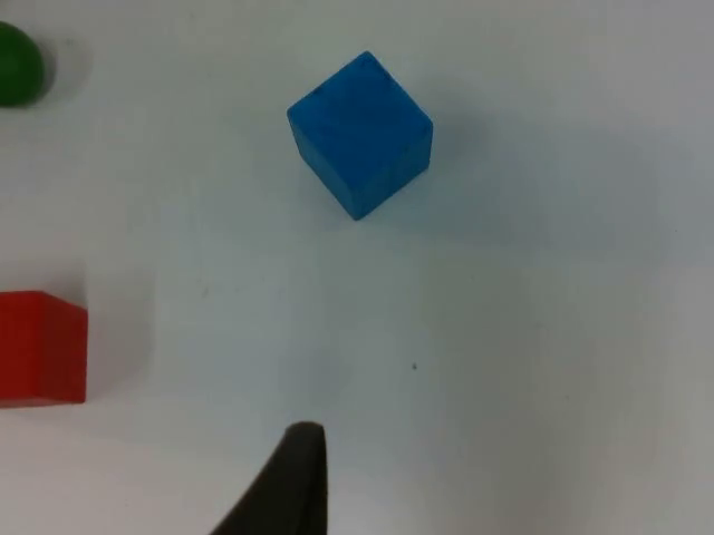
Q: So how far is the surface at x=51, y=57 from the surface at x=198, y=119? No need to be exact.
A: About 10 centimeters.
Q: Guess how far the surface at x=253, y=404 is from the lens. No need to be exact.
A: 33 centimeters or so.
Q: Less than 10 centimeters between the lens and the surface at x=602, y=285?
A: no
